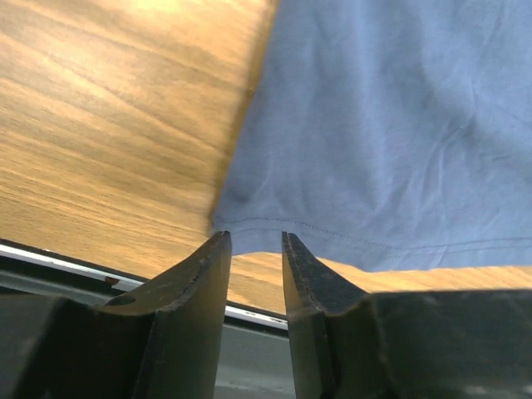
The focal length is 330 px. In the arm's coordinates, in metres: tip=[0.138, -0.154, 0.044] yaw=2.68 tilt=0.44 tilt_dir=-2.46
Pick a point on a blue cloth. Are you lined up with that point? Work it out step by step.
Blue cloth: at (385, 145)
Going straight down, the gripper lands at: (245, 204)
Gap right in the picture ≈ 0.080 m
Gap up in the picture ≈ 0.028 m
Picture right, in the arm's axes = (cos(yaw), sin(yaw)) = (cos(2.68), sin(2.68)) = (-0.895, 0.445)
Picture up, in the arm's axes = (-sin(yaw), cos(yaw)) = (-0.445, -0.895)
Move = gap right × picture right + gap up × picture up = 0.080 × (-0.895, 0.445) + 0.028 × (-0.445, -0.895) = (-0.084, 0.011) m
New position = tip + move = (0.138, -0.154) + (-0.084, 0.011) = (0.054, -0.143) m
Distance to move = √((-0.084)² + 0.011²) = 0.085 m
Lined up (within 0.02 m)? 0.085 ≥ 0.02, so no
